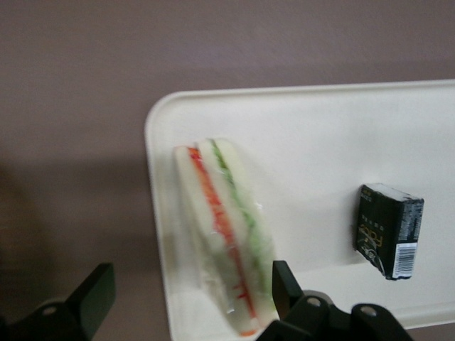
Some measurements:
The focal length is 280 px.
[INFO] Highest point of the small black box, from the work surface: 2.2 in.
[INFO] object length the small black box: 2.9 in.
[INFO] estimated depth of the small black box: 9.1 in.
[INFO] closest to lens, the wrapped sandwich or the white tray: The wrapped sandwich.
